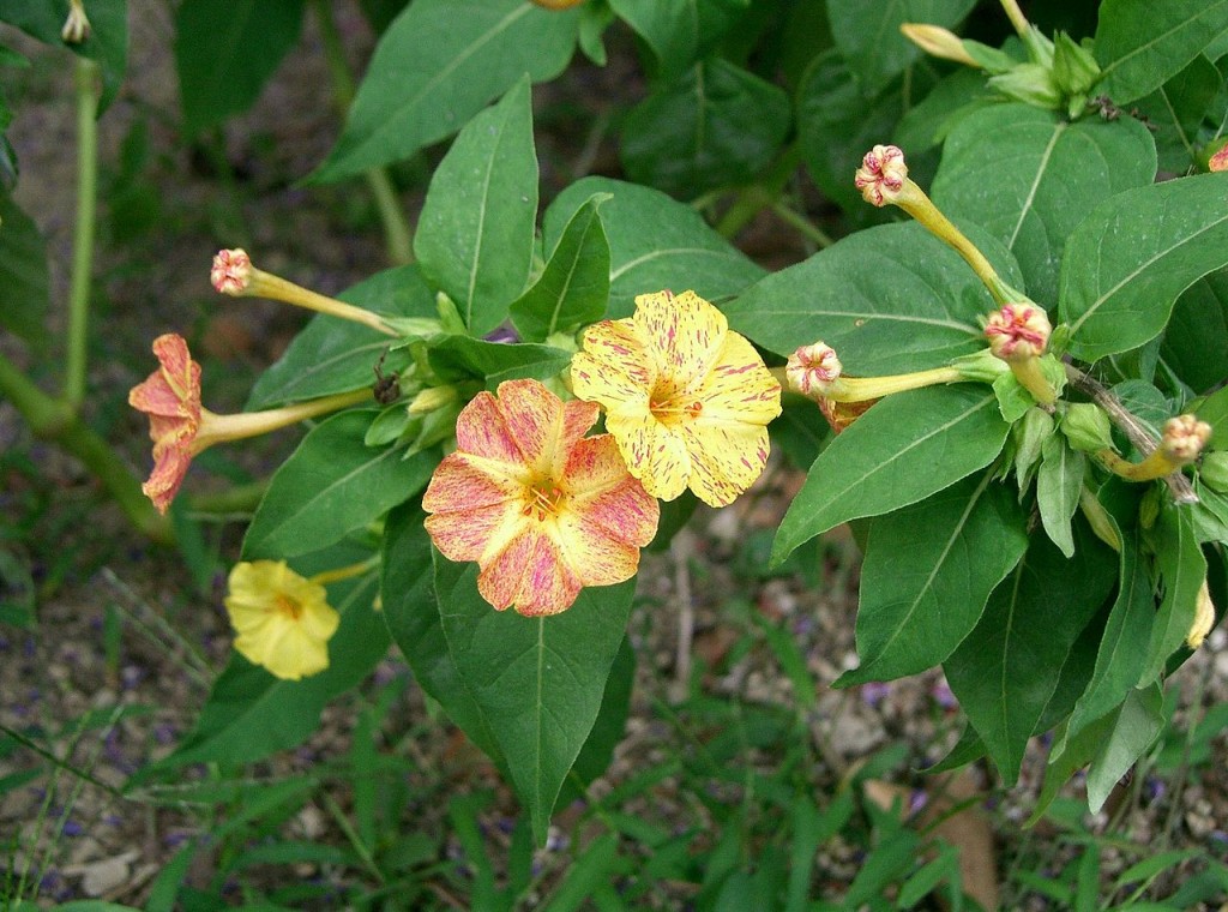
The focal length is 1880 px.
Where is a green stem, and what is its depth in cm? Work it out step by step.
Position in the image: (82, 234)
Opposite edges: (73, 411), (89, 59)
Span in the image = sqrt((89 - 73)**2 + (411 - 59)**2) = 352 px
Real span ~ 6.5 cm
Distance = focal length * real span / span in the image = 1880 * 6.5 / 352 = 34.7 cm
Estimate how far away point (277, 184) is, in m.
0.469
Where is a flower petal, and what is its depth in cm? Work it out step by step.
Position in the image: (529, 576)
Opposite edges: (477, 574), (579, 581)
Span in the image = sqrt((579 - 477)**2 + (581 - 574)**2) = 102 px
Real span ~ 1.2 cm
Distance = focal length * real span / span in the image = 1880 * 1.2 / 102 = 22.1 cm
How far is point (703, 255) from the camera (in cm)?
25.8
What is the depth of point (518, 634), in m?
0.233
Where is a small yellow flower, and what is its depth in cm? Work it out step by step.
Position in the image: (679, 397)
Opposite edges: (622, 321), (748, 486)
Span in the image = sqrt((748 - 622)**2 + (486 - 321)**2) = 208 px
Real span ~ 2.4 cm
Distance = focal length * real span / span in the image = 1880 * 2.4 / 208 = 21.7 cm
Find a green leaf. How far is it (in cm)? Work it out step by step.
Position in the image: (533, 675)
Opposite edges: (474, 564), (543, 843)
Span in the image = sqrt((543 - 474)**2 + (843 - 564)**2) = 287 px
Real span ~ 3.5 cm
Distance = focal length * real span / span in the image = 1880 * 3.5 / 287 = 22.9 cm
